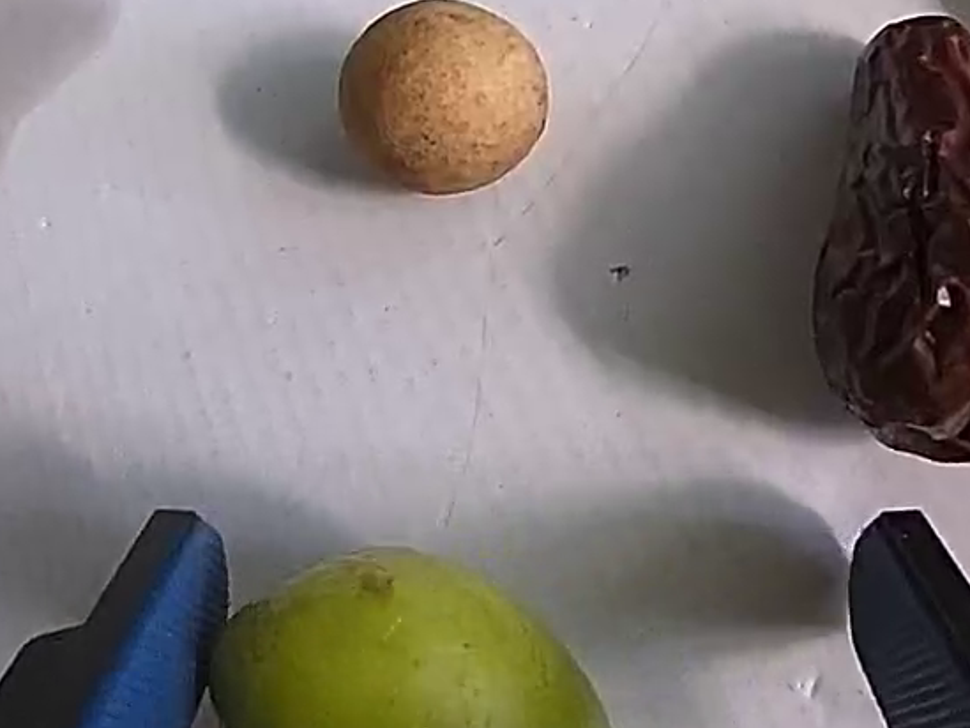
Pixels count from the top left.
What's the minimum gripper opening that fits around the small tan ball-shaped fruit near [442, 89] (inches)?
1.0 inches
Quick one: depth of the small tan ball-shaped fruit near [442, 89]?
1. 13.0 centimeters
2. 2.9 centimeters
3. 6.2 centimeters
1
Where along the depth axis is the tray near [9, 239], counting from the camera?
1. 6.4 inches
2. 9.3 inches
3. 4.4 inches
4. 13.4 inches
1
